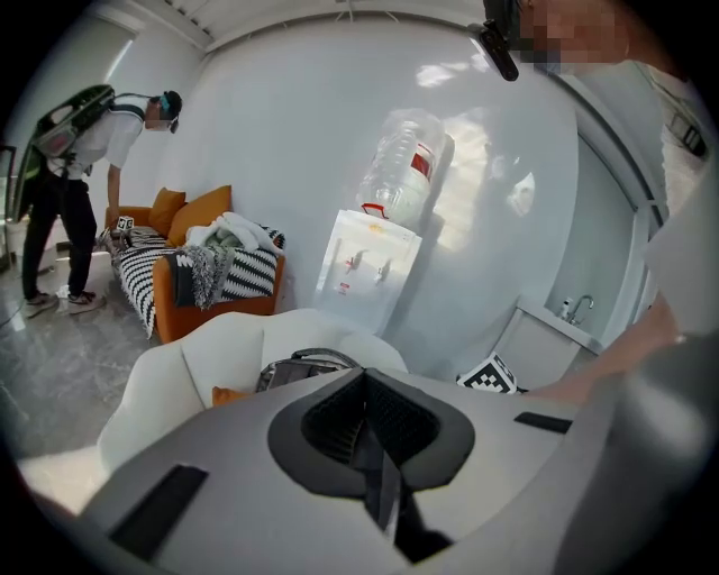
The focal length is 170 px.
If I'm looking through this camera, how far away is pixel (221, 368), in millimetres? Answer: 330 mm
If I'm looking through this camera, how far away is the backpack at pixel (298, 366), in millimetres? Answer: 297 mm
If I'm looking through this camera, how far away is pixel (251, 195), in millimetres? Answer: 885 mm
If I'm looking through this camera, how far away is pixel (236, 147), in millimetres? Answer: 825 mm
If I'm looking through this camera, how far away is pixel (343, 160), in millimetres? Answer: 769 mm
If I'm looking through this camera, how far away is pixel (262, 309), in millimetres? Answer: 815 mm
distance camera pixel (330, 162)
Answer in millimetres. Answer: 780 mm
